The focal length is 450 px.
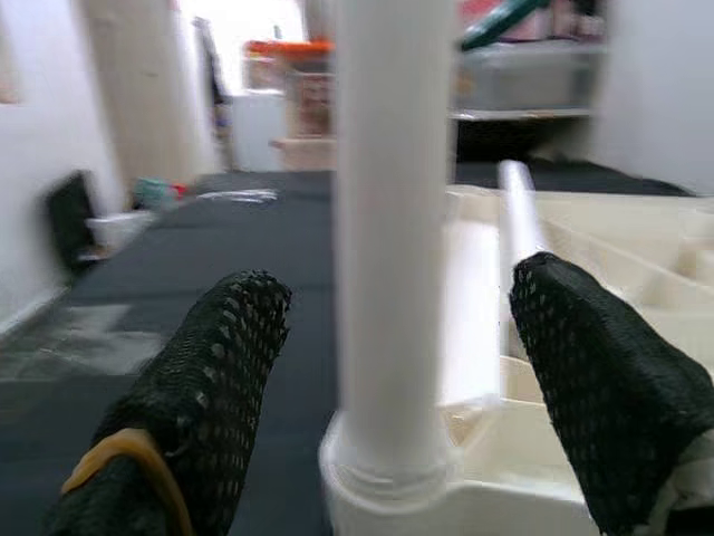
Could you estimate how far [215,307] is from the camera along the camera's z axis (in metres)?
0.078

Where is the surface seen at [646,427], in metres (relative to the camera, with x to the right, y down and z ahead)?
(0.037, 0.022, 0.059)

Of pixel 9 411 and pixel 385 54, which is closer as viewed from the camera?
pixel 385 54

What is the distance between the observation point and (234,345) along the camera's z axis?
0.074 meters

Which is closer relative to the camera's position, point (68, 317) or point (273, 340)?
point (273, 340)

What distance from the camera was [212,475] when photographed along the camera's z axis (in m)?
0.063

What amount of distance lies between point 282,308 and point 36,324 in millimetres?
366

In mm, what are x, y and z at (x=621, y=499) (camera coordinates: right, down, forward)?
(36, 33, 62)

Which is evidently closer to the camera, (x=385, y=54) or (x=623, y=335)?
(x=623, y=335)

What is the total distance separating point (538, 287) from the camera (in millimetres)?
88

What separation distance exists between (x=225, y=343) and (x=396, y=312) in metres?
0.069

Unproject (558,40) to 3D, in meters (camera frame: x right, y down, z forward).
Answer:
(0.436, -0.483, 0.992)

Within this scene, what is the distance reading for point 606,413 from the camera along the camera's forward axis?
6.5 centimetres

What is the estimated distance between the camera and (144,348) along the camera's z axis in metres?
0.331

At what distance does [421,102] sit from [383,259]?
0.140ft

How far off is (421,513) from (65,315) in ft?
1.170

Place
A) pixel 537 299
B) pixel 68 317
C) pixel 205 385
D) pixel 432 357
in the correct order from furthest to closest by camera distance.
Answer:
pixel 68 317, pixel 432 357, pixel 537 299, pixel 205 385

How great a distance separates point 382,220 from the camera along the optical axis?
0.123m

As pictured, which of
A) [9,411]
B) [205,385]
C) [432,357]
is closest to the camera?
[205,385]

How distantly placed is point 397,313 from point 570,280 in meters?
0.059

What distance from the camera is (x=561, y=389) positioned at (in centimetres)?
7.7

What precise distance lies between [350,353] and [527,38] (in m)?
1.067

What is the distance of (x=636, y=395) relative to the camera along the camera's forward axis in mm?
60
